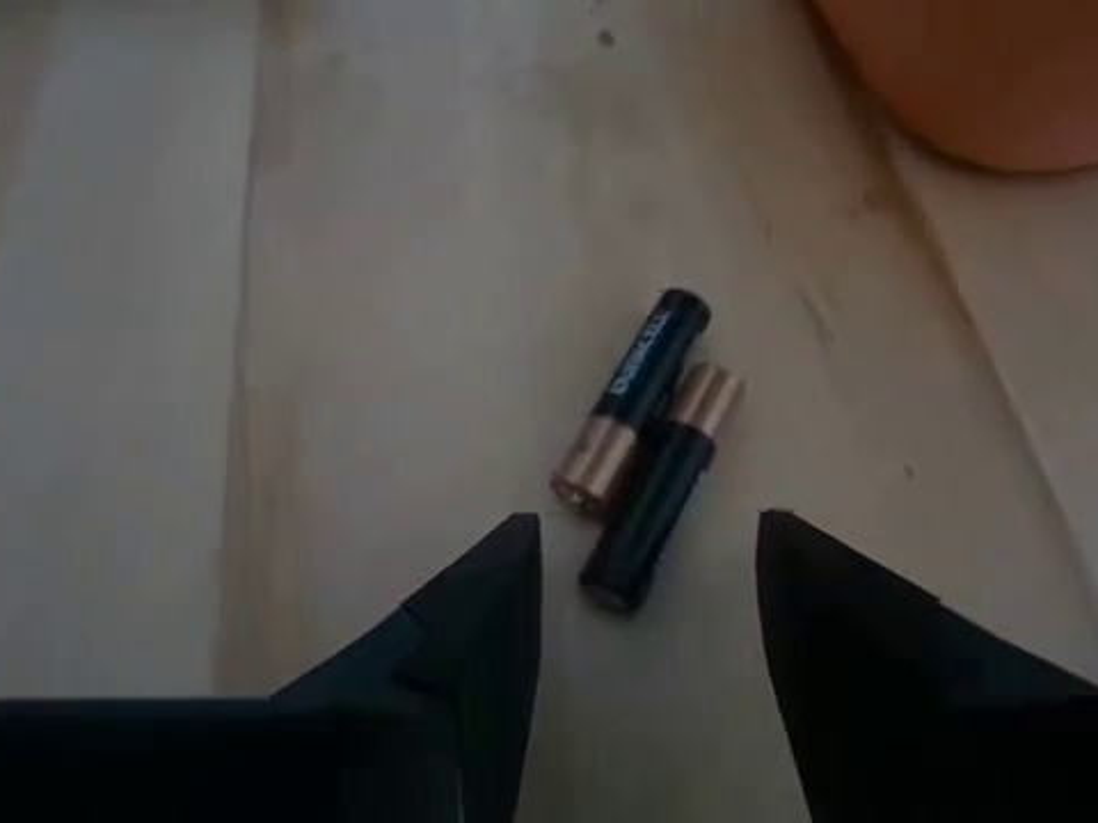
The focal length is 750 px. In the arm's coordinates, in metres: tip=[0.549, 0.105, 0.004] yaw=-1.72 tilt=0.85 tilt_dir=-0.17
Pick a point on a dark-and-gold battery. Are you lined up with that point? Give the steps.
Dark-and-gold battery: at (593, 469)
Where the gripper would land if it went straight down: (632, 548)
Error right in the picture ≈ -0.005 m
Error up in the picture ≈ 0.012 m
Picture right, in the arm's axes = (cos(yaw), sin(yaw)) = (cos(-1.72), sin(-1.72)) = (-0.149, -0.989)
Picture up, in the arm's axes = (-sin(yaw), cos(yaw)) = (0.989, -0.149)
Move = error right * picture right + error up * picture up = -0.005 * (-0.149, -0.989) + 0.012 * (0.989, -0.149) = (0.013, 0.003) m
New position = tip + move = (0.549, 0.105) + (0.013, 0.003) = (0.562, 0.108) m
Length of the move = sqrt(0.013^2 + 0.003^2) = 0.013 m
Lined up (within 0.02 m)? 0.013 < 0.02, so yes
